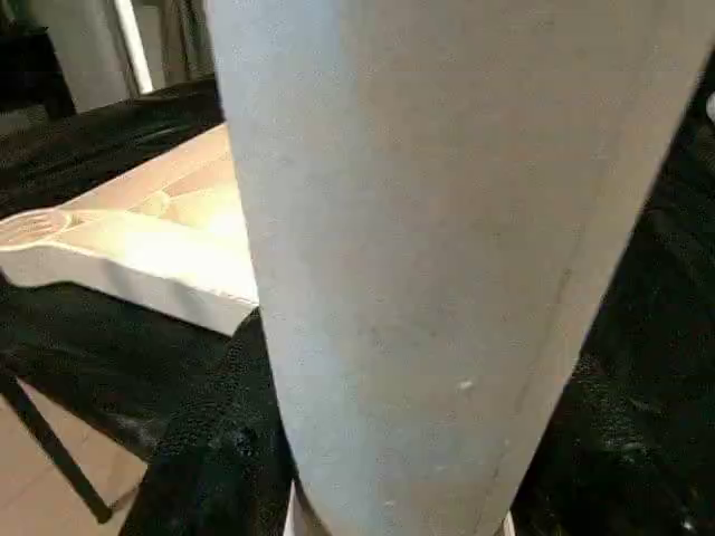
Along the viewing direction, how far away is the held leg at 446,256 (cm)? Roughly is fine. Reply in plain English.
The held leg at 446,256 appears at a camera distance of 4 cm.

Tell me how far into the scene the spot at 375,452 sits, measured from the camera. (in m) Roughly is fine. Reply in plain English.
Along the camera's viewing axis, the spot at 375,452 is 0.06 m out.

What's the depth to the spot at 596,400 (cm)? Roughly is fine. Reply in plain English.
Looking through the camera, the spot at 596,400 is about 7 cm away.

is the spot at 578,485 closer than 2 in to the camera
Nope.

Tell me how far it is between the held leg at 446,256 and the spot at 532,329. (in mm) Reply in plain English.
The actual distance between the held leg at 446,256 and the spot at 532,329 is close to 15 mm.

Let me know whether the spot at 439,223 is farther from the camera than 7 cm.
Nope.

